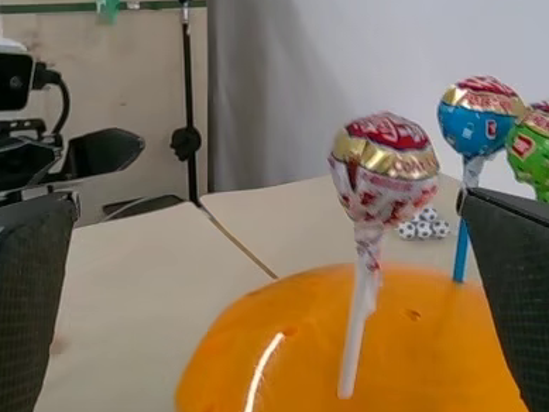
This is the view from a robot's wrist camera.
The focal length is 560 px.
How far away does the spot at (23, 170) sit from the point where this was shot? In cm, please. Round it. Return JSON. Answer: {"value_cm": 30}
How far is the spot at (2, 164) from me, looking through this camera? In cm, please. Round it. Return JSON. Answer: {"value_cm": 30}
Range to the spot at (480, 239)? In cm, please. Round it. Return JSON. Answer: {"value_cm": 10}
